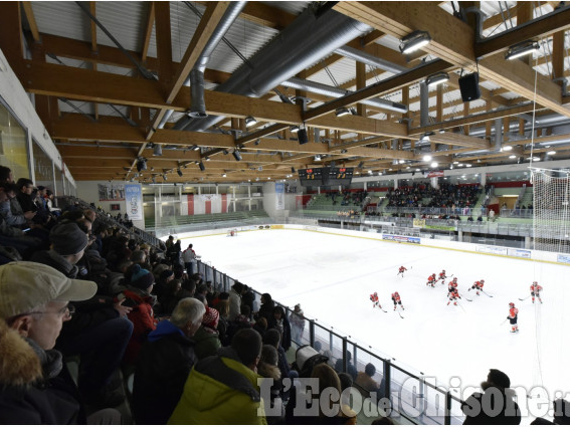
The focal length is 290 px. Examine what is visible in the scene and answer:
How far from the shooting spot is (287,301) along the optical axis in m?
10.6

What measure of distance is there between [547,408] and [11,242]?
7.94m

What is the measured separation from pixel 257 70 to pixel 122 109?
628 centimetres

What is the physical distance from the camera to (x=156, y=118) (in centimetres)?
568

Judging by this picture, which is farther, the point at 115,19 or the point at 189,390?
the point at 115,19

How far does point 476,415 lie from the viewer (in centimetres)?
242

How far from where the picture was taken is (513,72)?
4272mm

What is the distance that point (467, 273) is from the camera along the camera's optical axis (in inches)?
536

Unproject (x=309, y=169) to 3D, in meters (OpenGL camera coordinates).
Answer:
(1.35, 2.52, -16.63)

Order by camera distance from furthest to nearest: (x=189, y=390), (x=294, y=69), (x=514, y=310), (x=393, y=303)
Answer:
(x=393, y=303)
(x=514, y=310)
(x=294, y=69)
(x=189, y=390)

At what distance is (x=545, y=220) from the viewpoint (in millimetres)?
13277

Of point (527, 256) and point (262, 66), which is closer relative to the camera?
point (262, 66)

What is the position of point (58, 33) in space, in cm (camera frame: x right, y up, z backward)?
(-357, 284, -442)

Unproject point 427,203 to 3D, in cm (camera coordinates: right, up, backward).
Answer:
(1300, 91, -2713)

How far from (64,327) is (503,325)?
10563 mm

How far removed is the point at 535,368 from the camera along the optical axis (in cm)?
643

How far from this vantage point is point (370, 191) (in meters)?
34.7

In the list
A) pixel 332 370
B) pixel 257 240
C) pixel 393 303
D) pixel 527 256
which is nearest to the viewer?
pixel 332 370

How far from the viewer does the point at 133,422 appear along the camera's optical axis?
1.77 meters

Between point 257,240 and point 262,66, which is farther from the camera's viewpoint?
point 257,240

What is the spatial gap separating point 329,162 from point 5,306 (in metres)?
17.9

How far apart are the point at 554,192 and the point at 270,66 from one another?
10999 mm

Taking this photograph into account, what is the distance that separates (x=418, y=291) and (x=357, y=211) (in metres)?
16.8
